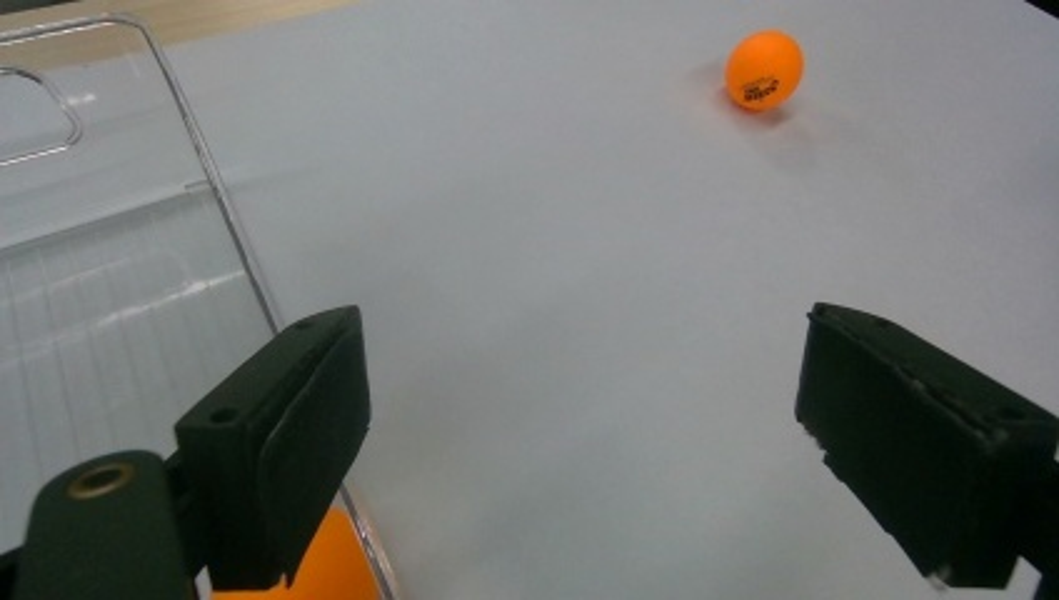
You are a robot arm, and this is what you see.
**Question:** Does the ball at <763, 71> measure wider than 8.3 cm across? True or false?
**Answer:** false

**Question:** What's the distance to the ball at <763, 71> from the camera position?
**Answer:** Its depth is about 28.2 cm.

